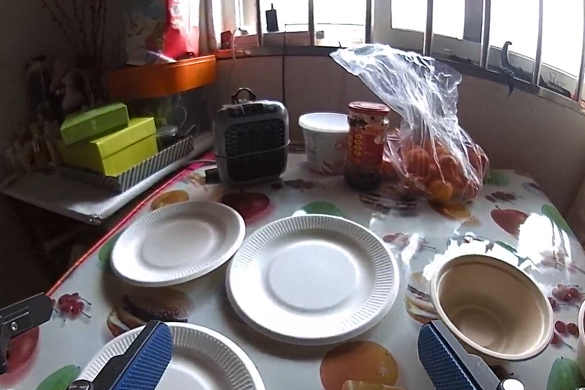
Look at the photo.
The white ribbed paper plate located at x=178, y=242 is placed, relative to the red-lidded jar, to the left in this shot.
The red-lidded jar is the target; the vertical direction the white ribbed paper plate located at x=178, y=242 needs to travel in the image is up.
